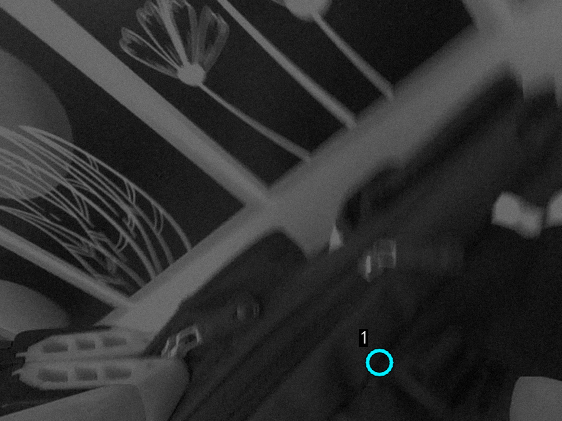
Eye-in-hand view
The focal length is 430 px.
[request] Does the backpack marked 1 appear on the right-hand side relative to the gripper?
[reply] Yes.
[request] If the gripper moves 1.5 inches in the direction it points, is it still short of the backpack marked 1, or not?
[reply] Yes.
